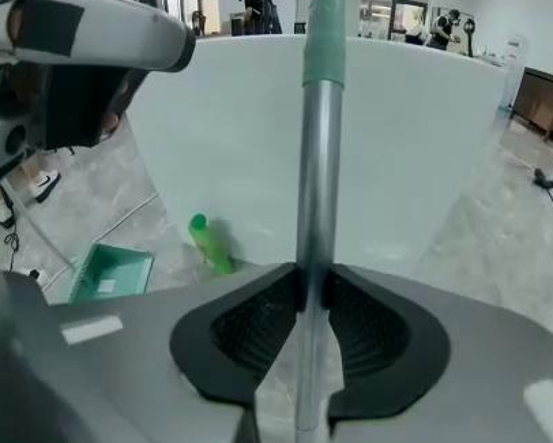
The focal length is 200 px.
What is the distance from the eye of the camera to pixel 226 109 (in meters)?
0.299

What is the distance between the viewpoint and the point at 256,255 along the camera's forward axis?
58.6cm

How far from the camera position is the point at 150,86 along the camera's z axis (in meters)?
0.314

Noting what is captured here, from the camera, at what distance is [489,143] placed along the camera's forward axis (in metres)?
0.979

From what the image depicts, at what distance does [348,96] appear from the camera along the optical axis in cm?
22.2

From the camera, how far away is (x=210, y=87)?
0.921 ft

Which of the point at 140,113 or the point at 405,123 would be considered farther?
the point at 140,113

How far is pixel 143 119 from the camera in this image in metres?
0.374

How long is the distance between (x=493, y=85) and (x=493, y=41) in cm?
460.4

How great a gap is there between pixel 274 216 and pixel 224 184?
12.3cm

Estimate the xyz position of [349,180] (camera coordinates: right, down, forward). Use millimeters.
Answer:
(119, -65, 317)

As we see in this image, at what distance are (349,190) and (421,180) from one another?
0.124m

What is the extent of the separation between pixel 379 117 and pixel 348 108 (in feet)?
0.152

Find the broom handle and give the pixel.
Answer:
(323,139)

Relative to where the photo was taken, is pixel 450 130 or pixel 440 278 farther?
pixel 440 278

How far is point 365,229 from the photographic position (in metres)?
0.387

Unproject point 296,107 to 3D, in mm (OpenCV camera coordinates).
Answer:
(23, -160, 258)

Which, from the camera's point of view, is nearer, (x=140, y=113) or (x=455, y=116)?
(x=455, y=116)
